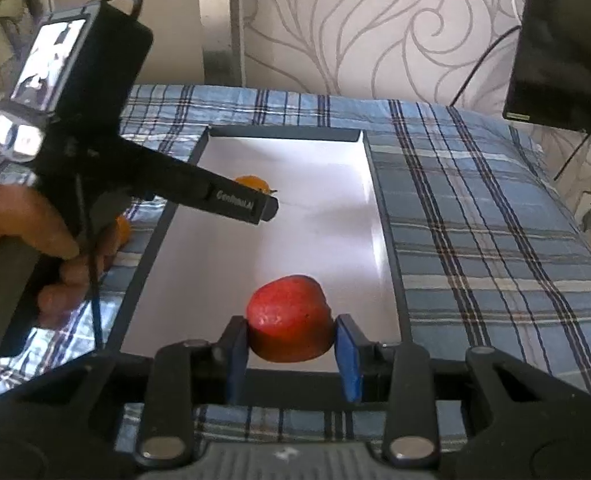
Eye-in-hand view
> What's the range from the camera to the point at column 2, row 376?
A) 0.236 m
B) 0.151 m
A
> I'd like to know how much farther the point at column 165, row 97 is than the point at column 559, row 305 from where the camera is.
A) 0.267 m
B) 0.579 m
A
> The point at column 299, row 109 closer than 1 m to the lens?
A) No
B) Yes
B
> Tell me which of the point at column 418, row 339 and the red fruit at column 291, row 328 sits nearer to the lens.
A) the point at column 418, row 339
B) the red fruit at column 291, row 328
B
